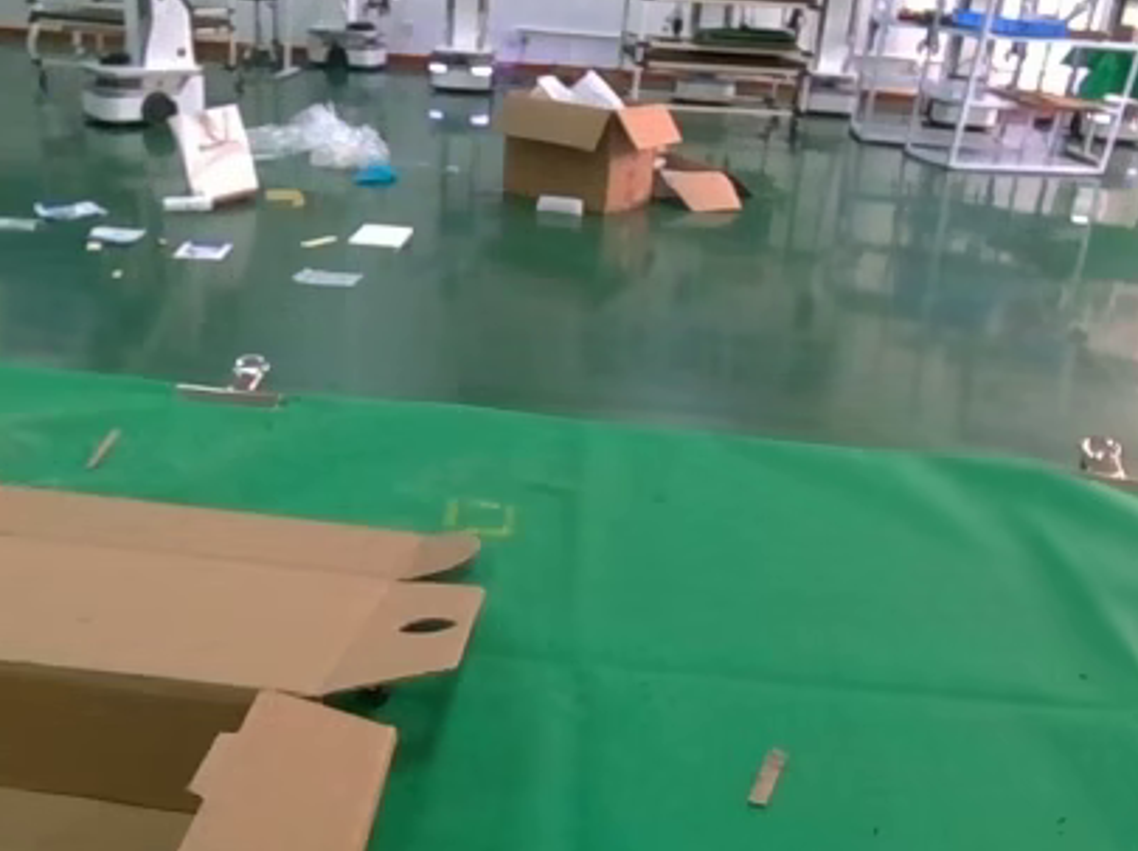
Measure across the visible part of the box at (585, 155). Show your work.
Actual size ~ 54.6 cm
Edge pixels: (506, 148), (652, 161)
Apparent size = sqrt((652 - 506)**2 + (161 - 148)**2) = 147 px
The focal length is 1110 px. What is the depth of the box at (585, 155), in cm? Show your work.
Distance from the camera = focal length * actual size / apparent size = 1110 * 54.6 / 147 = 412.3 cm
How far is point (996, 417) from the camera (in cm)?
269.7
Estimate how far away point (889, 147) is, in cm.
510.5
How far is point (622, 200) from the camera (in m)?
4.107
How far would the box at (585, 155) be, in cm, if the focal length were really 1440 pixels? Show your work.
Distance from the camera = focal length * actual size / apparent size = 1440 * 54.6 / 147 = 534.9 cm
